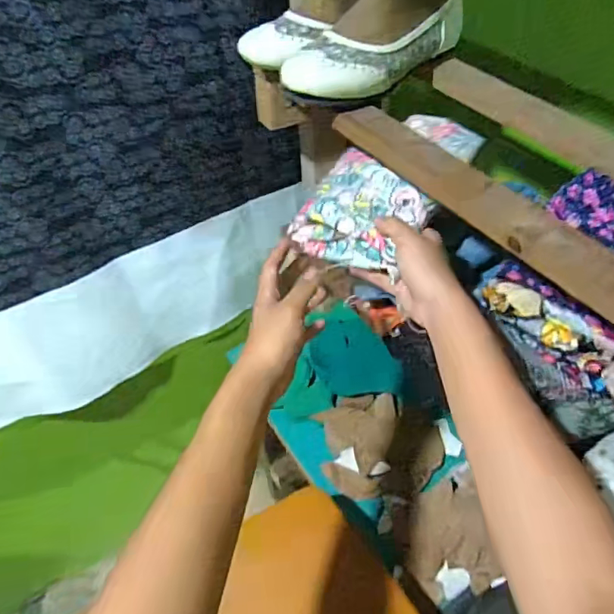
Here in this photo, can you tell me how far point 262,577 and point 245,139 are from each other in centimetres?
56.0

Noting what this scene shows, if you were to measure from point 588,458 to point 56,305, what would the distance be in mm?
693

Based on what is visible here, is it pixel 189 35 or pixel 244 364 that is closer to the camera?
pixel 244 364

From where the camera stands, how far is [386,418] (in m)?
0.774

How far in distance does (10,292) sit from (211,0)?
439mm

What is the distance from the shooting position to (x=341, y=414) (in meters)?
0.784

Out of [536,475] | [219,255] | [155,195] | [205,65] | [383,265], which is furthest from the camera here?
[219,255]

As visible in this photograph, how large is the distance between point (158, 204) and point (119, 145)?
4.17 inches

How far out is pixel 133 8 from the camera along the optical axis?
540mm

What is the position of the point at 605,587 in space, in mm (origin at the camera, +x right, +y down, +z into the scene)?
(156, 147, 267)

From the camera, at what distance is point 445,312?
15.51 inches

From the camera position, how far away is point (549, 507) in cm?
30.3

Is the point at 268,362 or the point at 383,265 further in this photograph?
the point at 383,265

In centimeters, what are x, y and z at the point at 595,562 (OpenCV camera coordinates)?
(15.7, 13.9, 27.6)

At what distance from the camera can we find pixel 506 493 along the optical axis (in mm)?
325

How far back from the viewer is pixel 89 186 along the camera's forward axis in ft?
2.072

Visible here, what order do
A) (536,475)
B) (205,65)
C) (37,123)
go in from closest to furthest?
(536,475)
(37,123)
(205,65)

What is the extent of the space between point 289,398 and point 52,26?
22.86 inches

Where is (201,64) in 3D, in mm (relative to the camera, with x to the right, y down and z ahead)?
(-129, -298, 614)

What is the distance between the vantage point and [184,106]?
640 millimetres

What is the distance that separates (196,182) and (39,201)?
204 mm

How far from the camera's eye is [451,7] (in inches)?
20.16

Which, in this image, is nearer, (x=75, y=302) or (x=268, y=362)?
(x=268, y=362)
